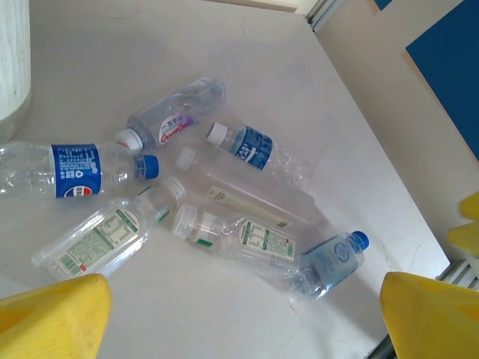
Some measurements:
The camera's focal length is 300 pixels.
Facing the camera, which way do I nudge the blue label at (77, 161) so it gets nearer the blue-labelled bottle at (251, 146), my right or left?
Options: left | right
left
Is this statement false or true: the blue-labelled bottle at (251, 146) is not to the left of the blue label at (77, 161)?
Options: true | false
true
